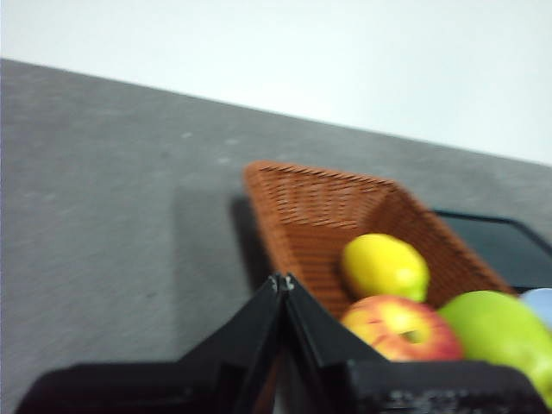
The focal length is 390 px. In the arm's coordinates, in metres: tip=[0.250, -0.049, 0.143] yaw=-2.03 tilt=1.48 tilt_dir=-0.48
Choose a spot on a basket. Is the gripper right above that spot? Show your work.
Basket: at (321, 207)
Where the gripper would land: below the picture
Gap right in the picture ≈ 0.069 m
Gap up in the picture ≈ 0.281 m
Picture right, in the arm's axes = (cos(yaw), sin(yaw)) = (cos(-2.03), sin(-2.03)) = (-0.443, -0.896)
Picture up, in the arm's axes = (-sin(yaw), cos(yaw)) = (0.896, -0.443)
Move = gap right * picture right + gap up * picture up = 0.069 * (-0.443, -0.896) + 0.281 * (0.896, -0.443) = (0.221, -0.186) m
New position = tip + move = (0.250, -0.049) + (0.221, -0.186) = (0.471, -0.235) m
Length of the move = sqrt(0.221^2 + (-0.186)^2) = 0.289 m
Lined up (within 0.02 m)? 0.289 >= 0.02, so no
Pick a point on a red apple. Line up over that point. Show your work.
Red apple: at (401, 329)
Where the gripper would land: below the picture
Gap right in the picture ≈ 0.084 m
Gap up in the picture ≈ 0.062 m
Picture right, in the arm's axes = (cos(yaw), sin(yaw)) = (cos(-2.03), sin(-2.03)) = (-0.443, -0.896)
Picture up, in the arm's axes = (-sin(yaw), cos(yaw)) = (0.896, -0.443)
Move = gap right * picture right + gap up * picture up = 0.084 * (-0.443, -0.896) + 0.062 * (0.896, -0.443) = (0.018, -0.103) m
New position = tip + move = (0.250, -0.049) + (0.018, -0.103) = (0.268, -0.152) m
Length of the move = sqrt(0.018^2 + (-0.103)^2) = 0.105 m
Already lined up (within 0.02 m)? 0.105 >= 0.02, so no
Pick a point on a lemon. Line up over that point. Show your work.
Lemon: at (385, 266)
Where the gripper would land: below the picture
Gap right in the picture ≈ 0.102 m
Gap up in the picture ≈ 0.148 m
Picture right, in the arm's axes = (cos(yaw), sin(yaw)) = (cos(-2.03), sin(-2.03)) = (-0.443, -0.896)
Picture up, in the arm's axes = (-sin(yaw), cos(yaw)) = (0.896, -0.443)
Move = gap right * picture right + gap up * picture up = 0.102 * (-0.443, -0.896) + 0.148 * (0.896, -0.443) = (0.087, -0.157) m
New position = tip + move = (0.250, -0.049) + (0.087, -0.157) = (0.337, -0.206) m
Length of the move = sqrt(0.087^2 + (-0.157)^2) = 0.179 m
Already lined up (within 0.02 m)? 0.179 >= 0.02, so no
